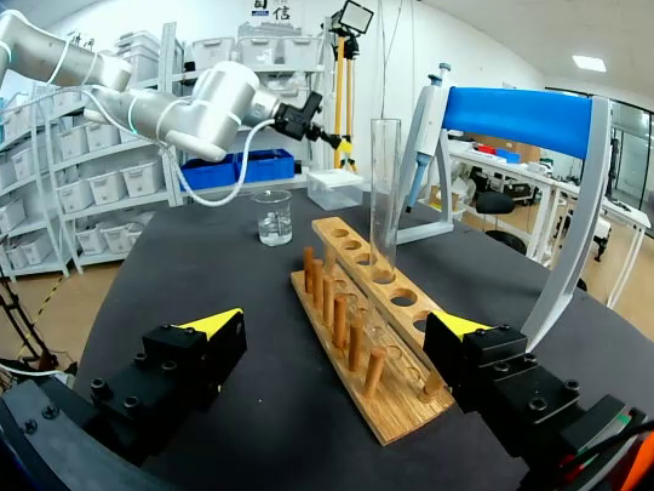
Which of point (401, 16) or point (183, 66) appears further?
point (401, 16)

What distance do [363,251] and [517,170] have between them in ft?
5.73

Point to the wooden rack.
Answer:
[363, 336]

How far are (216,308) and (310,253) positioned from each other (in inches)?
5.64

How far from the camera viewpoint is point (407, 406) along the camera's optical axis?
166mm

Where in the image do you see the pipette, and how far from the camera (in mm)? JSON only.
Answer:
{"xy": [423, 141], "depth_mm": 312}

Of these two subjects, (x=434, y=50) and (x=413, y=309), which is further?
(x=434, y=50)

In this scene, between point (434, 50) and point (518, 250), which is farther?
point (434, 50)

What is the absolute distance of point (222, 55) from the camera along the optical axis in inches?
49.70

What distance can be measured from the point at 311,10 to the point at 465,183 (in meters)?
2.61

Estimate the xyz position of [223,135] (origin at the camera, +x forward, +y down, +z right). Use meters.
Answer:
(0.381, -0.184, -0.179)

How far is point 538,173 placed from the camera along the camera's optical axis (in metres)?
1.24

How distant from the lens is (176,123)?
0.34 meters

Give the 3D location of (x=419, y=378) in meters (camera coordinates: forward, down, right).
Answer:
(0.189, 0.117, 0.078)

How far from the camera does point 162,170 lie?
1.69 meters

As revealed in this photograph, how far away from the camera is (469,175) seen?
289.4 cm

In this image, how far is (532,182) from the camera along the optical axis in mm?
1279

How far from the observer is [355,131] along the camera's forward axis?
7.840 feet

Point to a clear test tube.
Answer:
(385,195)

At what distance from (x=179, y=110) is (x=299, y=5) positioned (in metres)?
2.36
